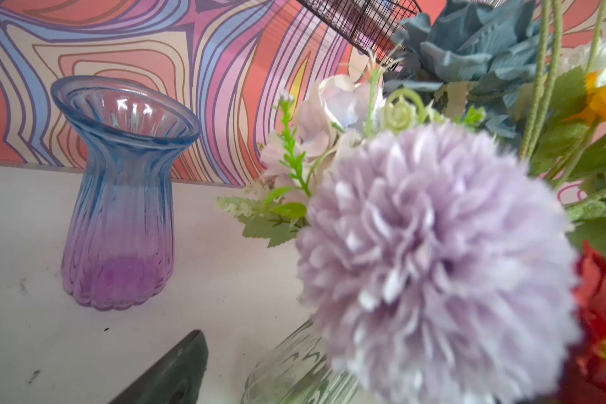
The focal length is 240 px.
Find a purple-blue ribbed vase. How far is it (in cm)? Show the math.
Location: (119, 261)
Opposite edges: (123, 80), (136, 303)
Size in pixels = √((136 − 123)² + (303 − 80)²) = 223 px
Actual size ≈ 23.1 cm
Depth = focal length × actual size / size in pixels = 240 × 23.1 / 223 = 24.9 cm
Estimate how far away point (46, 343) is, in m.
0.234
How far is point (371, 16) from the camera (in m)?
0.510
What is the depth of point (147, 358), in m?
0.262
